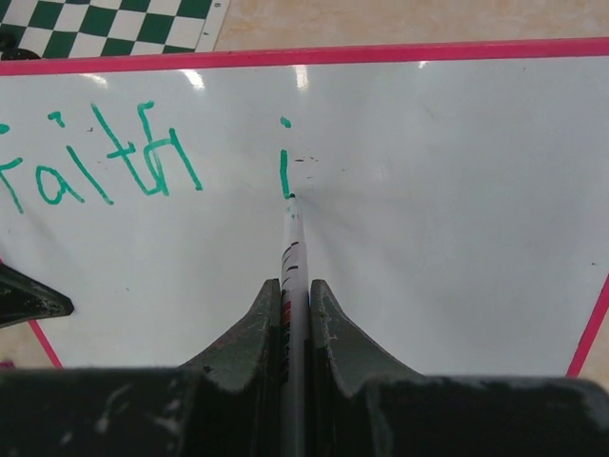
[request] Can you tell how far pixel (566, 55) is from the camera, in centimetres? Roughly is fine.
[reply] 14
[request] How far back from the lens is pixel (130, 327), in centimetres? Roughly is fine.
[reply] 27
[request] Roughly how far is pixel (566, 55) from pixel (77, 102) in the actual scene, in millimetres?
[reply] 202
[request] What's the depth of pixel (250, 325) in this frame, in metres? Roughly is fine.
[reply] 0.09
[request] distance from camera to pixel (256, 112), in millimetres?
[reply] 177
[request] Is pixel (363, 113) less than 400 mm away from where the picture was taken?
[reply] Yep.
